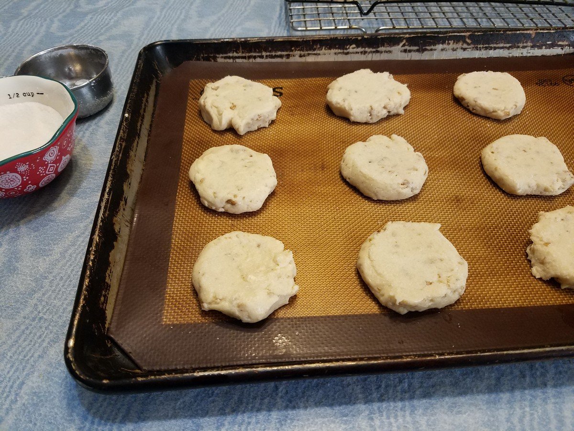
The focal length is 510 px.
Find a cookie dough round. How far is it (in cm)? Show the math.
Position in the image: (412, 267)
Edge pixels: (360, 251), (465, 283)
Span in pixels = √((465 − 360)² + (283 − 251)²) = 110 px
Physical span ≈ 6.6 cm
Depth = focal length × physical span ÷ span in pixels = 510 × 6.6 ÷ 110 = 30.6 cm
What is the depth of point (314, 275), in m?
0.316
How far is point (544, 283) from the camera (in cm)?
31.7
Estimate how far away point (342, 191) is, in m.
0.354
